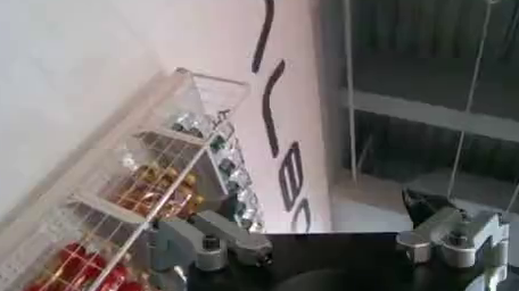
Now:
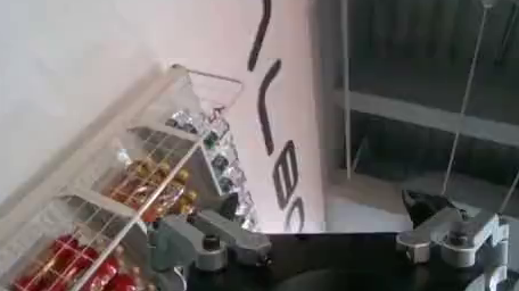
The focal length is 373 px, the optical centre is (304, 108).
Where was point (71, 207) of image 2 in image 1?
[78, 215]
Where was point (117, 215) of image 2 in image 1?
[125, 222]
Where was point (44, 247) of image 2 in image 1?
[52, 256]
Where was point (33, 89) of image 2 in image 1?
[37, 96]
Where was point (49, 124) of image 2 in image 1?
[54, 131]
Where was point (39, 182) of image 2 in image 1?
[45, 190]
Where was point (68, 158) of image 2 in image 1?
[74, 165]
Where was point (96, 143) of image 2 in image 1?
[101, 150]
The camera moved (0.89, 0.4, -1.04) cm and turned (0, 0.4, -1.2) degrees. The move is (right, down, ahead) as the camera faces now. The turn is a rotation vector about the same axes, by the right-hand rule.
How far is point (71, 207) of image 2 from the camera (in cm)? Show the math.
Match in image 1: (78, 215)
Lens distortion: small
With the camera's turn undone = (78, 215) rotated by (0, -0.4, 1.2) degrees = (72, 211)
Parallax in y = 211 - 207 = 4 px, too small to triangulate
Depth ≈ 72.3 cm
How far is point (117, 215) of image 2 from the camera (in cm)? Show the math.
Match in image 1: (125, 222)
Lens distortion: small
With the camera's turn undone = (125, 222) rotated by (0, -0.4, 1.2) degrees = (119, 219)
Parallax in y = 219 - 215 = 4 px, too small to triangulate
Depth ≈ 70.7 cm
